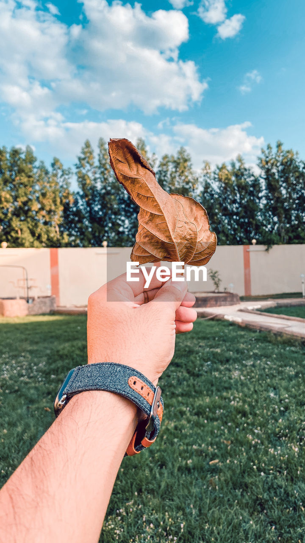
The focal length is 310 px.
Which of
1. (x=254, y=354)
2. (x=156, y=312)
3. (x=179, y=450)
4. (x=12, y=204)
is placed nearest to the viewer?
(x=156, y=312)

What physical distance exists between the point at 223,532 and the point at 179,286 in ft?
4.29

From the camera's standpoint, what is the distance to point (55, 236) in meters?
15.9

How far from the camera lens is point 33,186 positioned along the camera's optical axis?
16641mm

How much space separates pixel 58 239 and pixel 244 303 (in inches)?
399

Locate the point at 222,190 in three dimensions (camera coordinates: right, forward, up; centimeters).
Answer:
(387, 1731, 448)

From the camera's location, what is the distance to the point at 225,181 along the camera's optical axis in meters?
17.1

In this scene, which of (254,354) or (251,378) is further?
(254,354)

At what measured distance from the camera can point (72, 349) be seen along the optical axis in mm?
4668

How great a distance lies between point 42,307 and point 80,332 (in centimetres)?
392

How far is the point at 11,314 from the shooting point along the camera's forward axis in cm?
895

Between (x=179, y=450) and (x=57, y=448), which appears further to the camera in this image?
(x=179, y=450)

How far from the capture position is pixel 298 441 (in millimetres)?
2215

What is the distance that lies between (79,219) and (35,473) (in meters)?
17.2

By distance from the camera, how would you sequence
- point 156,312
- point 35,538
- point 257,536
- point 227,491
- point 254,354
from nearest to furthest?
point 35,538
point 156,312
point 257,536
point 227,491
point 254,354

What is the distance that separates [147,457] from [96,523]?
1.81 m

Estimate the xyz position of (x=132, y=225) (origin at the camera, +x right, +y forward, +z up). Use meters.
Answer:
(-1.08, 16.84, 2.49)

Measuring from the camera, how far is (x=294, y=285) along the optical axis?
48.1 ft

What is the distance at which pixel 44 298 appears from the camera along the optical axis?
9820 mm

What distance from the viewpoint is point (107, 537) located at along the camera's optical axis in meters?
1.52

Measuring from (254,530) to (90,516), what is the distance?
1.45 metres

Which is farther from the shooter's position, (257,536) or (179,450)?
(179,450)

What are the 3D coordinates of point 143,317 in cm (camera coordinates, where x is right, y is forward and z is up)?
(-2, 80, -12)
